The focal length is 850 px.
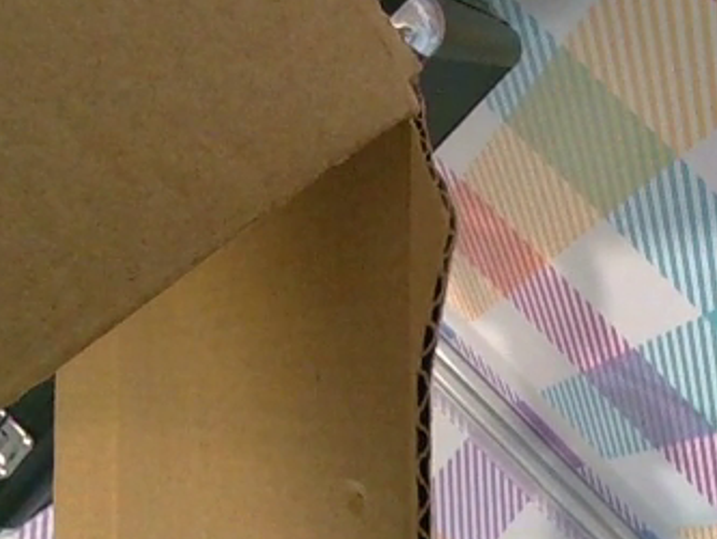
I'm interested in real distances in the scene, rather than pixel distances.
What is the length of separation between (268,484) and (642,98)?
37.3 cm

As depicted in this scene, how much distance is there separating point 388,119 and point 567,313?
57.2 centimetres

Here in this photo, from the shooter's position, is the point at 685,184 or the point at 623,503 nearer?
the point at 685,184

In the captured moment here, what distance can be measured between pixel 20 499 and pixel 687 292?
390mm

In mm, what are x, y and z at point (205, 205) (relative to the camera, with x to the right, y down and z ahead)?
(-13, -6, 76)

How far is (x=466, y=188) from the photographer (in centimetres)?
61.9

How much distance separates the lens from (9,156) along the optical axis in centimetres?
7.1

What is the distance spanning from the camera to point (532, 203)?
0.572 meters

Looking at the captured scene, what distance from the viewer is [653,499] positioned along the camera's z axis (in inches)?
29.18

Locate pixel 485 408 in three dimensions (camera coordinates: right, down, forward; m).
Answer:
(0.127, 0.138, 0.829)

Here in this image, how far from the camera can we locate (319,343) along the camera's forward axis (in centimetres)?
10.7

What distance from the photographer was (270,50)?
8.1cm

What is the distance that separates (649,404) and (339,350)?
1.927 feet

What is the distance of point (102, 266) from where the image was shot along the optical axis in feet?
0.234

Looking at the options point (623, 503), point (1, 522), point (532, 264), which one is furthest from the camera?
point (623, 503)

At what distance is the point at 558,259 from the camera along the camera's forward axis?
0.595 meters

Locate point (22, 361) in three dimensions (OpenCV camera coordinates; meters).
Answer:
(-0.026, 0.007, 0.067)

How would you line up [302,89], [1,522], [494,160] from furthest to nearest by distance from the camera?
[494,160]
[1,522]
[302,89]

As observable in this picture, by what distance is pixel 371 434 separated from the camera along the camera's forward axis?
0.328 ft

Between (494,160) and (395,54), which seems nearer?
(395,54)

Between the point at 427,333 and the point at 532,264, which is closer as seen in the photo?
the point at 427,333

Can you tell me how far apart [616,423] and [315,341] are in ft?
2.107
